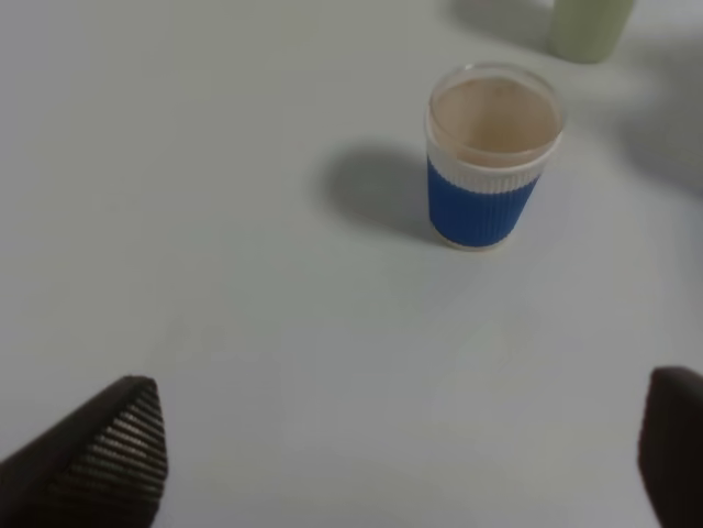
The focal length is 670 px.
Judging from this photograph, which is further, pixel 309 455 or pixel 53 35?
pixel 53 35

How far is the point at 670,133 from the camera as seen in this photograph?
30.0 centimetres

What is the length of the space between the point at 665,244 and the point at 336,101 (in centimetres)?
15.4

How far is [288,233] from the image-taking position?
27.2cm

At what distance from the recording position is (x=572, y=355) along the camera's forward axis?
0.241m

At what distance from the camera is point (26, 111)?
1.016ft

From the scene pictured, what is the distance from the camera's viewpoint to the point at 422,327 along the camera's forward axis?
24.8 cm

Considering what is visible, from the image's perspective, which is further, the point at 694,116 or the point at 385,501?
the point at 694,116

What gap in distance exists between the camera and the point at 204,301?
0.835 feet

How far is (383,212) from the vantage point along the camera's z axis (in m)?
0.277

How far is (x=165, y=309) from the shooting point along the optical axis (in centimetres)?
25.3

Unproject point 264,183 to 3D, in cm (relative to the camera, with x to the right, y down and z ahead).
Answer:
(-3.7, -3.3, 28.5)

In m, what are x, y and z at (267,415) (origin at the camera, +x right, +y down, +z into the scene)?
(-0.028, 0.053, 0.230)

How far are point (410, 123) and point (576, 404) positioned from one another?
142 millimetres

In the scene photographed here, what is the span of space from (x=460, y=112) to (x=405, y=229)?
5.9 centimetres

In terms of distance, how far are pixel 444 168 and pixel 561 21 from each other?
132mm

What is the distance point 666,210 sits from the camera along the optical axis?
0.276 m

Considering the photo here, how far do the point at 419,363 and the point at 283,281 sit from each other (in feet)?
0.201

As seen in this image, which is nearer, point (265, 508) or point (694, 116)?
point (265, 508)

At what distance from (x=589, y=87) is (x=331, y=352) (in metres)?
0.181

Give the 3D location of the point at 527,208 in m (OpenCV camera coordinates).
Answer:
(0.073, -0.021, 0.278)
